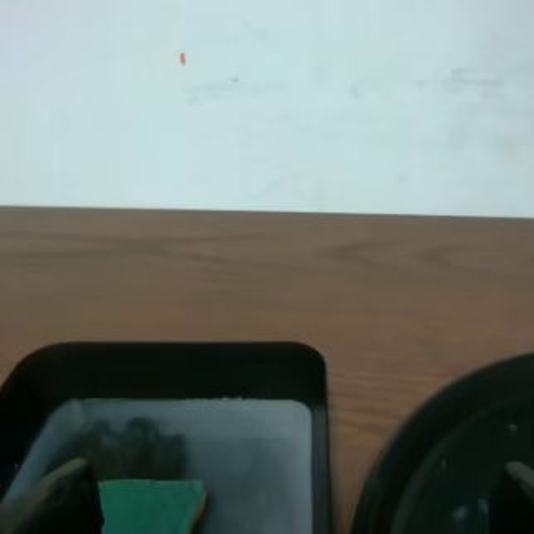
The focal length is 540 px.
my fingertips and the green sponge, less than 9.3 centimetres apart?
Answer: No
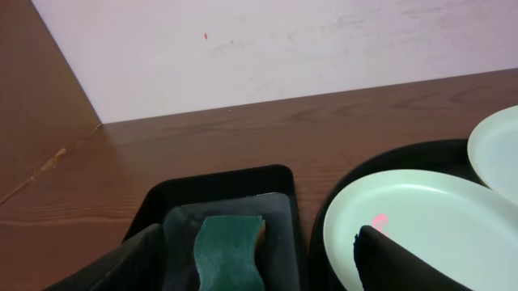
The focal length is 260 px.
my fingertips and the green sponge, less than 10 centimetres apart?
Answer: No
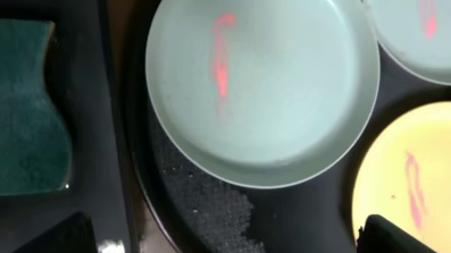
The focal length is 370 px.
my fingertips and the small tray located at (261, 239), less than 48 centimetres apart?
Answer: Yes
